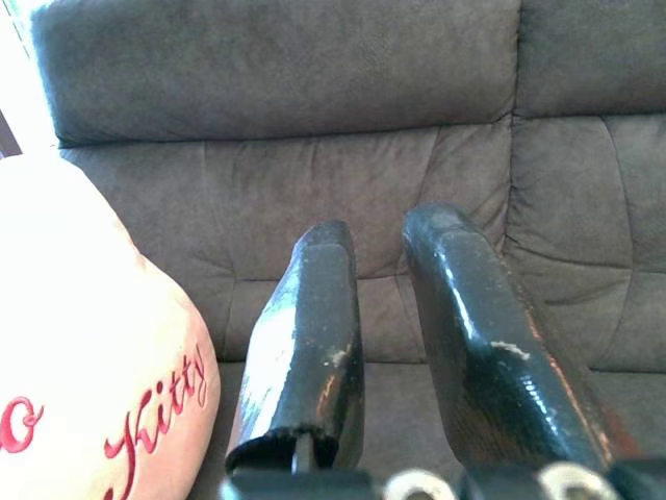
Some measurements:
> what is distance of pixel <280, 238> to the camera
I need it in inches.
21.7 in
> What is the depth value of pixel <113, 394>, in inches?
12.6 in
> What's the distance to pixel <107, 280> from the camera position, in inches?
14.3 in
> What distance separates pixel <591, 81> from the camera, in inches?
18.6 in
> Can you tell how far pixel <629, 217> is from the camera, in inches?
19.3 in
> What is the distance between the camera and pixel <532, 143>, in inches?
20.2 in
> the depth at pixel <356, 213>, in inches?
21.1 in
